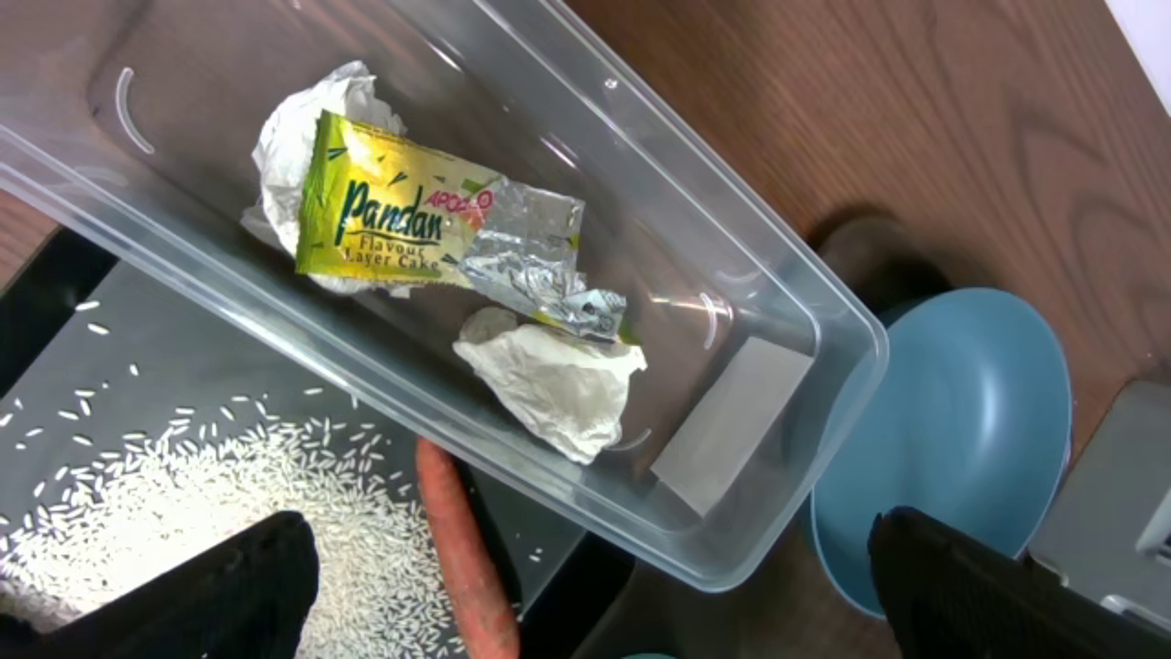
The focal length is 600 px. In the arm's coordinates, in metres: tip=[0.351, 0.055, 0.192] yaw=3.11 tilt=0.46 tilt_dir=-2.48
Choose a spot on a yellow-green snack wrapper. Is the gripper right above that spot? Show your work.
Yellow-green snack wrapper: pixel (396, 202)
Spot straight below the gripper: (436, 336)
Offset right in the picture ≈ -0.018 m
Offset up in the picture ≈ 0.058 m
Picture right, in the arm's axes = (cos(yaw), sin(yaw)) = (cos(3.11), sin(3.11)) = (-1.000, 0.032)
Picture up, in the arm's axes = (-sin(yaw), cos(yaw)) = (-0.032, -1.000)
Move = offset right × picture right + offset up × picture up = -0.018 × (-1.000, 0.032) + 0.058 × (-0.032, -1.000) = (0.016, -0.059) m
Target = tip + move = (0.351, 0.055) + (0.016, -0.059) = (0.367, -0.004) m
Distance to move = √(0.016² + (-0.059)²) = 0.061 m
Lined up (within 0.02 m)? 0.061 ≥ 0.02, so no
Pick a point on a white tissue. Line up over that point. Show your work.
White tissue: pixel (555, 374)
Spot straight below the gripper: (436, 336)
Offset right in the picture ≈ 0.046 m
Offset up in the picture ≈ -0.014 m
Picture right, in the arm's axes = (cos(yaw), sin(yaw)) = (cos(3.11), sin(3.11)) = (-1.000, 0.032)
Picture up, in the arm's axes = (-sin(yaw), cos(yaw)) = (-0.032, -1.000)
Move = offset right × picture right + offset up × picture up = 0.046 × (-1.000, 0.032) + (-0.014) × (-0.032, -1.000) = (-0.046, 0.015) m
Target = tip + move = (0.351, 0.055) + (-0.046, 0.015) = (0.305, 0.070) m
Distance to move = √((-0.046)² + 0.015²) = 0.048 m
Lined up already (within 0.02 m)? 0.048 ≥ 0.02, so no
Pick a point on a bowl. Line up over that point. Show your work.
Bowl: pixel (954, 451)
Spot straight below the gripper: (436, 336)
Offset right in the picture ≈ 0.341 m
Offset up in the picture ≈ -0.097 m
Picture right, in the arm's axes = (cos(yaw), sin(yaw)) = (cos(3.11), sin(3.11)) = (-1.000, 0.032)
Picture up, in the arm's axes = (-sin(yaw), cos(yaw)) = (-0.032, -1.000)
Move = offset right × picture right + offset up × picture up = 0.341 × (-1.000, 0.032) + (-0.097) × (-0.032, -1.000) = (-0.338, 0.108) m
Target = tip + move = (0.351, 0.055) + (-0.338, 0.108) = (0.013, 0.163) m
Distance to move = √((-0.338)² + 0.108²) = 0.355 m
Lined up already (within 0.02 m)? 0.355 ≥ 0.02, so no
